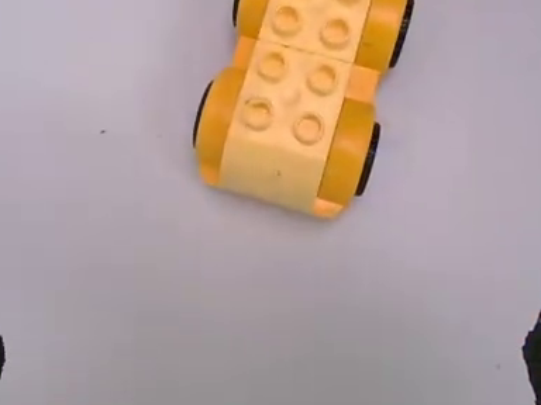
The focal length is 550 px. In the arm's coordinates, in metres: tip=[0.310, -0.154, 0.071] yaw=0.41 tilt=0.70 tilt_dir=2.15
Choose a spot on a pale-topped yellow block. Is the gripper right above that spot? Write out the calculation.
Pale-topped yellow block: at (317, 11)
Where the gripper would land: (302, 301)
Gap right in the picture ≈ 0.009 m
Gap up in the picture ≈ 0.091 m
Picture right, in the arm's axes = (cos(yaw), sin(yaw)) = (cos(0.41), sin(0.41)) = (0.917, 0.399)
Picture up, in the arm's axes = (-sin(yaw), cos(yaw)) = (-0.399, 0.917)
Move = gap right × picture right + gap up × picture up = 0.009 × (0.917, 0.399) + 0.091 × (-0.399, 0.917) = (-0.028, 0.087) m
Goal = tip + move = (0.310, -0.154) + (-0.028, 0.087) = (0.282, -0.067) m
Length of the move = √((-0.028)² + 0.087²) = 0.091 m
Lined up (within 0.02 m)? 0.091 ≥ 0.02, so no
